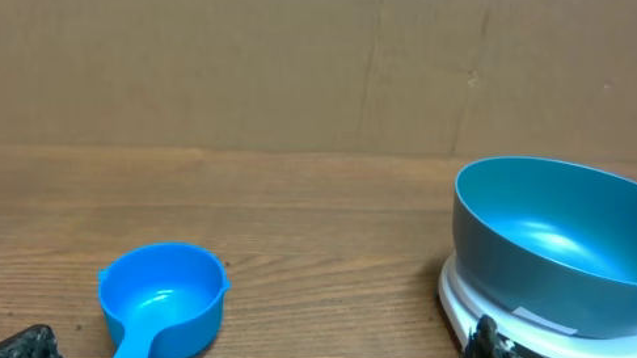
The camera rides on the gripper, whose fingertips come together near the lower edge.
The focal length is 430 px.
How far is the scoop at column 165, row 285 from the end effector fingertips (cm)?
Distance is 26.0 centimeters.
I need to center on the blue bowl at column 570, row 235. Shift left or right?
Pretty sure it's right.
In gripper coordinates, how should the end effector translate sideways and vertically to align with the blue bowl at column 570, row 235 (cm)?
Move the gripper 26.0 centimeters to the right and 11.6 centimeters down.
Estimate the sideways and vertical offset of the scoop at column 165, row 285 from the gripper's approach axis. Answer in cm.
To line the gripper up with the scoop at column 165, row 285 in its own frame, it should move 8.3 centimeters to the left and 13.8 centimeters down.
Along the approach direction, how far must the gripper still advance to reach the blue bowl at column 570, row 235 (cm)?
Close to 24.4 centimeters.
